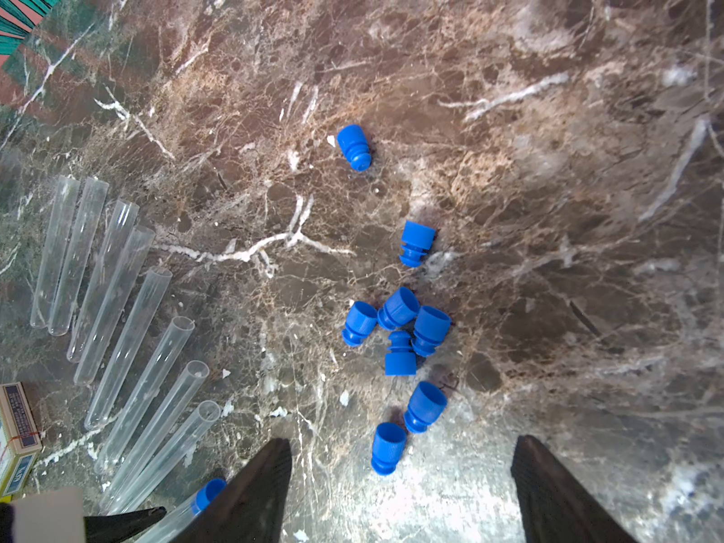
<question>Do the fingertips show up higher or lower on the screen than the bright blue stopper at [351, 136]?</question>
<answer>lower</answer>
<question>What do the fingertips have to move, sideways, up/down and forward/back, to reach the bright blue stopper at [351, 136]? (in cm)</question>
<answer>left by 2.7 cm; up by 7.8 cm; forward by 12.0 cm</answer>
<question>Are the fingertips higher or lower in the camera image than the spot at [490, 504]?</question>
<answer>higher</answer>
